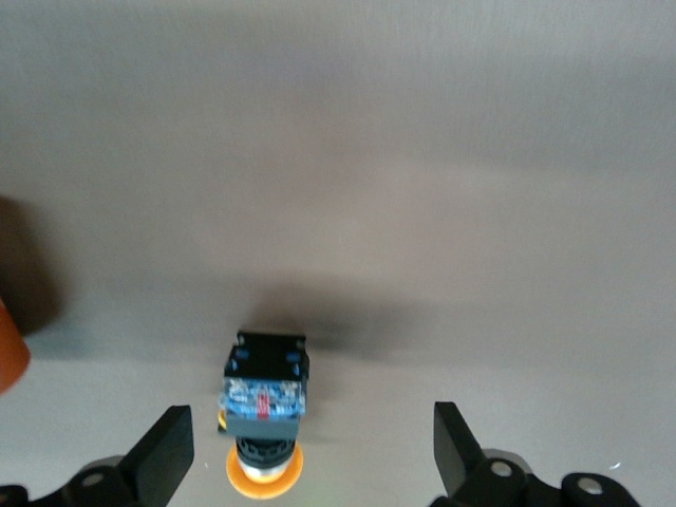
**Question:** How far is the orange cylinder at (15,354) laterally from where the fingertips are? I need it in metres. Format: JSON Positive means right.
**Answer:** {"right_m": -0.126}

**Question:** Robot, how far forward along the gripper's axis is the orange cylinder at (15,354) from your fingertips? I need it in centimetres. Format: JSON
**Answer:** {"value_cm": 0.7}

